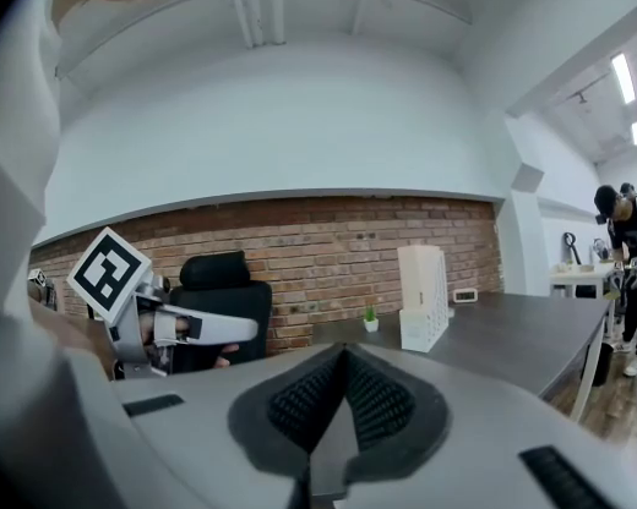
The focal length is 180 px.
[request] Estimate the distance between the camera and the file holder at (425, 295). Measure in centimeters. Reply in plain English.
[reply] It's roughly 48.6 centimeters from the lens.
[request] What's the straight distance from the file holder at (425, 295) over to point (360, 288)? Measure in centimeters. Reply in plain English.
[reply] approx 48.8 centimeters
[request] Distance of point (277, 223) from the lens? Measure in centimeters. Reply in plain English.
[reply] Close to 97.7 centimeters.
